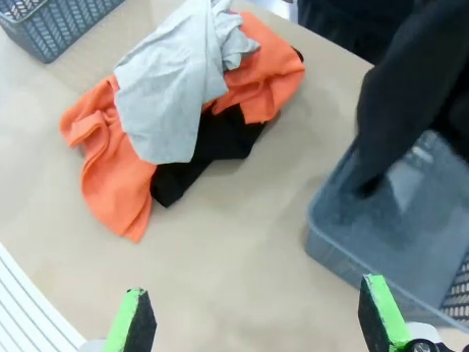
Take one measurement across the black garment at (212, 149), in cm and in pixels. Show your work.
Physical span ≈ 16.1 cm
Edges: (164, 205), (242, 115)
Span in the image = sqrt((242 - 164)^2 + (205 - 115)^2) = 119 px
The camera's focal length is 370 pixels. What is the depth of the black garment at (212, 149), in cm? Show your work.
Depth = focal length * physical span / span in the image = 370 * 16.1 / 119 = 50.1 cm
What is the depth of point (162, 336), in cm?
41.9
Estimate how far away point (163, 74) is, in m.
0.417
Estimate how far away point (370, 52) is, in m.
0.787
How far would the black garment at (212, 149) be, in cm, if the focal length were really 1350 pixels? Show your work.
Depth = focal length * physical span / span in the image = 1350 * 16.1 / 119 = 182.6 cm
